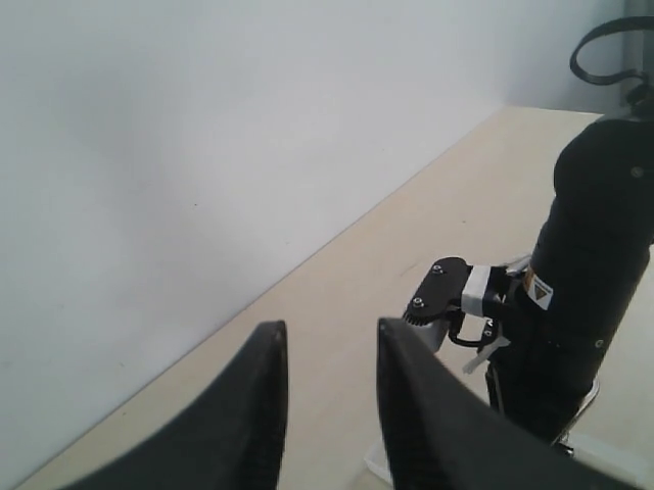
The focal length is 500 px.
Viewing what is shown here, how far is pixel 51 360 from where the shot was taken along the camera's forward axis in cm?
51.0

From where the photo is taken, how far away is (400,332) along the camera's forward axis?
10.9cm

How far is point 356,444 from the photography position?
0.47 metres

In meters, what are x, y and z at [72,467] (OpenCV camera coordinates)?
(-0.256, 0.248, 0.514)

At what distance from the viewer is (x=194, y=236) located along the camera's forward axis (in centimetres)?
58.7

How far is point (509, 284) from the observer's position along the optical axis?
0.35 meters

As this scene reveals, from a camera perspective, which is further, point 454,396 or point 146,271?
point 146,271

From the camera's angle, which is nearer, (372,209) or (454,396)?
(454,396)

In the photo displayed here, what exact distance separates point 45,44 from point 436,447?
1.541 ft

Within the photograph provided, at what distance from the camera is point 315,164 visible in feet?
2.24

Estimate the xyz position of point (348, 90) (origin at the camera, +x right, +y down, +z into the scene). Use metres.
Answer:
(0.032, -0.180, 0.685)

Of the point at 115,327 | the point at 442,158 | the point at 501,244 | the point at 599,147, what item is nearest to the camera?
the point at 599,147

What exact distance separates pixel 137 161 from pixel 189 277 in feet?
0.51

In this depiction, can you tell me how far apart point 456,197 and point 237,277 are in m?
0.36

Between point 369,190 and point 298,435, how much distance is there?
396mm

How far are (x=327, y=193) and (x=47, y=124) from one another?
1.209ft

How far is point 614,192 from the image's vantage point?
269 millimetres

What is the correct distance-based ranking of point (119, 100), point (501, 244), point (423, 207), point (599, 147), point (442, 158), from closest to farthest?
point (599, 147) < point (119, 100) < point (501, 244) < point (423, 207) < point (442, 158)

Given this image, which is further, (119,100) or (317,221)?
(317,221)

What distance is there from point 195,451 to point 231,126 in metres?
0.54

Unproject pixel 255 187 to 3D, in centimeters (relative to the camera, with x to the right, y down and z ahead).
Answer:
(-8.7, -4.4, 62.7)

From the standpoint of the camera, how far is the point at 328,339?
1.930ft

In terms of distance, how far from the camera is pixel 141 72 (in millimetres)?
489
